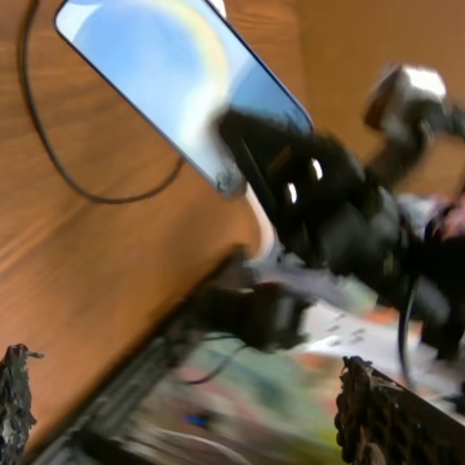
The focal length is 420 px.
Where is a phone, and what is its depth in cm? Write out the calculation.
Position in the image: (162, 45)
Opposite edges: (142, 112), (229, 26)
Size in the image = sqrt((229 - 142)**2 + (112 - 26)**2) = 122 px
True size ~ 7.2 cm
Depth = focal length * true size / size in the image = 420 * 7.2 / 122 = 24.8 cm
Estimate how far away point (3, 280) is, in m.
0.38
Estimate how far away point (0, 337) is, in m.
0.38
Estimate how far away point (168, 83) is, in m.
0.26
